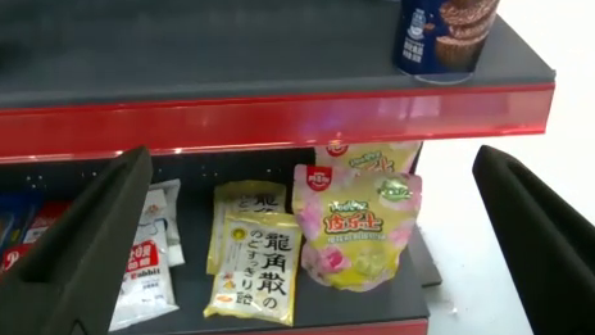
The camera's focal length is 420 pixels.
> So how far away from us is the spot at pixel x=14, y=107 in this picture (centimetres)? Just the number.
29
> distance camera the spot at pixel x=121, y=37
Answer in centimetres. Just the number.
37
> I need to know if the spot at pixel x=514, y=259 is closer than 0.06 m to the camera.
no
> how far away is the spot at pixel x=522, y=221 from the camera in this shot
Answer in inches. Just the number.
4
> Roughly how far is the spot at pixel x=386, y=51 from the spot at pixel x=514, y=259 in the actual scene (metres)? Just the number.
0.27
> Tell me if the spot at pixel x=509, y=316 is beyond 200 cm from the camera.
no
